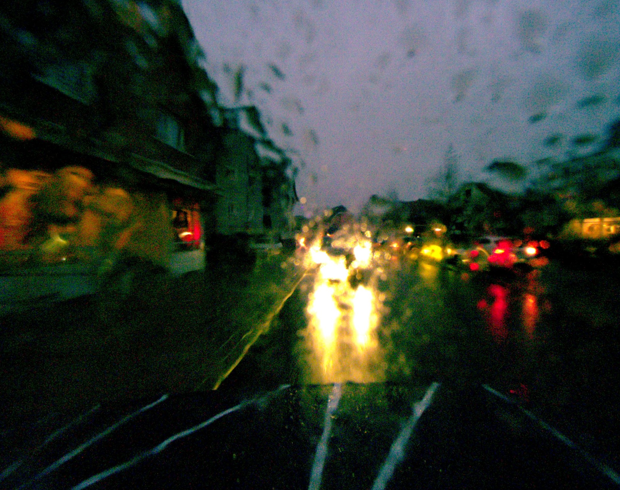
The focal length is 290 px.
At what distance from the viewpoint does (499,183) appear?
45.4m

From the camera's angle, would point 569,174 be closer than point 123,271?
No

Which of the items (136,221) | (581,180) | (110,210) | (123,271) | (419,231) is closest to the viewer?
(110,210)

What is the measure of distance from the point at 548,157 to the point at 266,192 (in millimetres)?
32541

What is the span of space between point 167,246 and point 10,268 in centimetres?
439

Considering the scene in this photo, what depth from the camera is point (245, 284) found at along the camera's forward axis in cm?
1014

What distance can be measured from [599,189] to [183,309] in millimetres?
36798

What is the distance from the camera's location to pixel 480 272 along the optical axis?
39.0 feet

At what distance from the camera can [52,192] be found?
274 inches

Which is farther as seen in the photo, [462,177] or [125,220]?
[462,177]

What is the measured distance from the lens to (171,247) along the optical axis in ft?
36.1

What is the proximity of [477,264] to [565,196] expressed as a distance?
28180mm

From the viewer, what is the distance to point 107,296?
7.90 metres

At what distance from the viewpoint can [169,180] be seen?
902 centimetres

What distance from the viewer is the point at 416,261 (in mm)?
18162

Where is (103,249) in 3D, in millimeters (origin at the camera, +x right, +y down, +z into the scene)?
(-5220, 117, 7967)

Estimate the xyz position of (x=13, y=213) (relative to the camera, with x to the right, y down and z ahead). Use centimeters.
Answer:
(-567, -61, 618)

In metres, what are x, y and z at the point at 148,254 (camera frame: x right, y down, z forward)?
(-5.40, 0.32, 10.38)

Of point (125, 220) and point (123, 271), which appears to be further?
point (125, 220)

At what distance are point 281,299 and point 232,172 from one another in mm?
15175

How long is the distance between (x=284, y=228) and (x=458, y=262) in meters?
21.4

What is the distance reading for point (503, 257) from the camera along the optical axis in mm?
10038

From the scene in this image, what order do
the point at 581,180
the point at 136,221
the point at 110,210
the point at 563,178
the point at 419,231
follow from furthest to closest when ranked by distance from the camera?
the point at 419,231 → the point at 563,178 → the point at 581,180 → the point at 136,221 → the point at 110,210
